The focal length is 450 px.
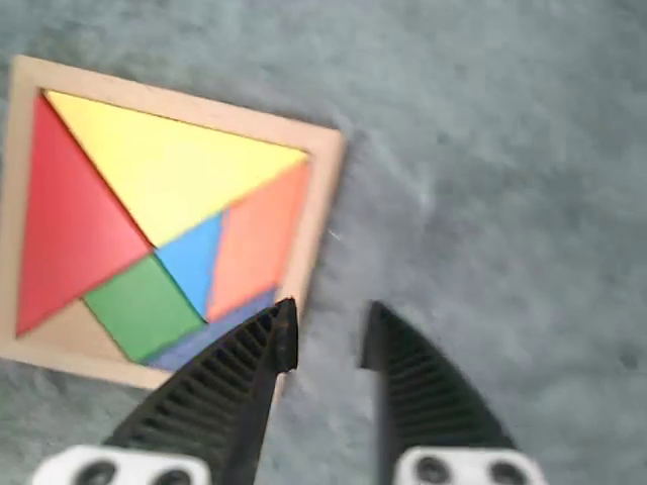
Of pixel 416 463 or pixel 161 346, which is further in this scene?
pixel 161 346

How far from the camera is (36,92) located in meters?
0.163

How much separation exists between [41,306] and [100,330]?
0.079 feet

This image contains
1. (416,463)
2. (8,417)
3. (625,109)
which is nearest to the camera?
(416,463)

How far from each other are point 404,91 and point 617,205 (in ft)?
0.310

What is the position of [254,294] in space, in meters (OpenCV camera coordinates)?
(-0.032, 0.021, 0.181)

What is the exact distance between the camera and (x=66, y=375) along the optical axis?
19.9 cm

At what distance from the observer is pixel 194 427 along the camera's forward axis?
0.083 metres

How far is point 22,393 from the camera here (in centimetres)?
20.2

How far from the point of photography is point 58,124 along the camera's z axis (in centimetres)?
16.5

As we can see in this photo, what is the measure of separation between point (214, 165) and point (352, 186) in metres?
0.053

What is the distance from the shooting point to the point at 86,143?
0.167m

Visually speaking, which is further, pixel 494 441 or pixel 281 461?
pixel 281 461

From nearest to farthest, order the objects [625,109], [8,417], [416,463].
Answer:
[416,463] < [625,109] < [8,417]

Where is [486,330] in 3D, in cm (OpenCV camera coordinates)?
(6.4, 3.7, 19.2)

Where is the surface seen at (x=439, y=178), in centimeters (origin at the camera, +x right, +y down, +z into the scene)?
(4.1, -2.5, 17.6)

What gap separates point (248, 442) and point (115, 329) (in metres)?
0.119

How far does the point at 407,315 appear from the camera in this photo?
0.191 metres

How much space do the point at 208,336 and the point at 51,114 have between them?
0.101m

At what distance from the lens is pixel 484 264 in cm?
18.5

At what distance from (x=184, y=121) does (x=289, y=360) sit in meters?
0.096

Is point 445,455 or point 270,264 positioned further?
point 270,264

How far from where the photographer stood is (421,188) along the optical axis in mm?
177
